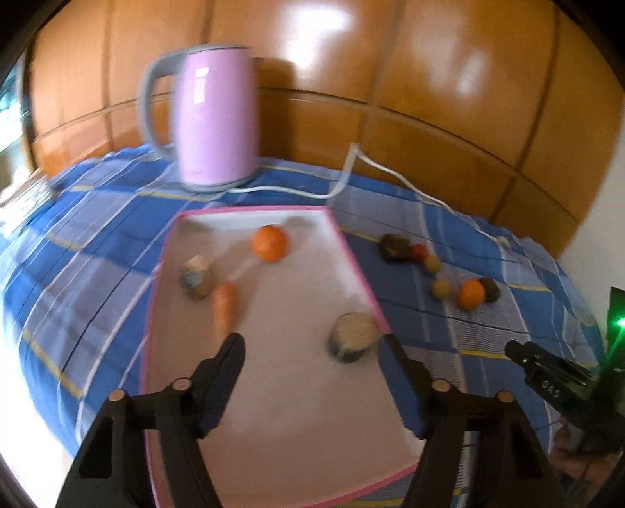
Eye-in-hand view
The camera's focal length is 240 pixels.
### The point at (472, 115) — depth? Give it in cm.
33.0

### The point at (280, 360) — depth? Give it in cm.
18.3

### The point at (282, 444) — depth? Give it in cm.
13.6

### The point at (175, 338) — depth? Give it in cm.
17.7

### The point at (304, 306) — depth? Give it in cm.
22.3

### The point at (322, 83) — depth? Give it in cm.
36.1

